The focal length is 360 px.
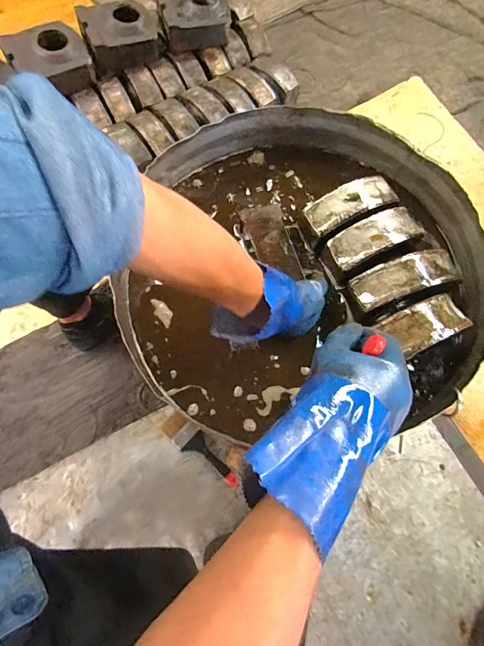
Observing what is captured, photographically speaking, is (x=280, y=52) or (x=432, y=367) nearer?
(x=432, y=367)

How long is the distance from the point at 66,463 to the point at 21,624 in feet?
1.71

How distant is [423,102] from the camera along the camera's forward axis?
124.5 cm

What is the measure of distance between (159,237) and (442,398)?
1.551ft

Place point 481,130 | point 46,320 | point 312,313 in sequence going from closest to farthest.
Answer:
1. point 312,313
2. point 46,320
3. point 481,130

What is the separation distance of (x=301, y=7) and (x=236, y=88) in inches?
31.81

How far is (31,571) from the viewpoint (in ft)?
1.16

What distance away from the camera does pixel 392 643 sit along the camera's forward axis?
0.74 metres

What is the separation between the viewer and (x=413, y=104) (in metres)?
1.25

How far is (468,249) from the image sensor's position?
59.4 cm

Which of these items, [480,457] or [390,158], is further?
[480,457]

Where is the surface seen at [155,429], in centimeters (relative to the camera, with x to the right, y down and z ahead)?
(-19.8, 24.1, 81.6)

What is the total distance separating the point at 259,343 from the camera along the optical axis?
0.58 meters

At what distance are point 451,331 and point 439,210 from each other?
252mm

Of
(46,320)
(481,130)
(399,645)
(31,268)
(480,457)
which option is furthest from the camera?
(481,130)

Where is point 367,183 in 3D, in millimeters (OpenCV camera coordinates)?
(209, -232, 596)

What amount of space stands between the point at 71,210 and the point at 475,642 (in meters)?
1.03

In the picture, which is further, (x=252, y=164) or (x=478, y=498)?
(x=478, y=498)

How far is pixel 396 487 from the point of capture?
80.6 centimetres

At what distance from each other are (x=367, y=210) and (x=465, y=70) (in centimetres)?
127.4

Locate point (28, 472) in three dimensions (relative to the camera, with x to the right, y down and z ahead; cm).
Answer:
(-47.8, 33.4, 80.2)

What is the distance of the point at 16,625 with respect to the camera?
1.033 feet

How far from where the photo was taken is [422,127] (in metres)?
1.23
